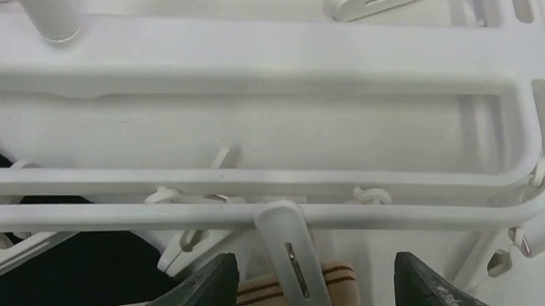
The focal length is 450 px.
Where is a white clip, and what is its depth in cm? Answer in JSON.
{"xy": [279, 219], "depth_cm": 13.4}
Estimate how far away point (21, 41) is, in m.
0.146
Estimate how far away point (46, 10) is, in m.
0.136
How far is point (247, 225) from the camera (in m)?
0.141
